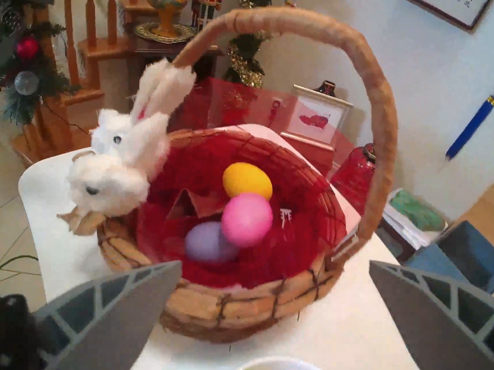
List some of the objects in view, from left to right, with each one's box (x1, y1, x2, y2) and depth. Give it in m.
red christmas ornament: [15, 35, 41, 61], 0.660 m
white plush bunny: [68, 60, 196, 222], 0.200 m
wicker basket: [97, 8, 398, 343], 0.188 m
purple egg: [185, 222, 239, 264], 0.235 m
pink egg: [221, 193, 273, 248], 0.212 m
yellow egg: [223, 162, 273, 200], 0.258 m

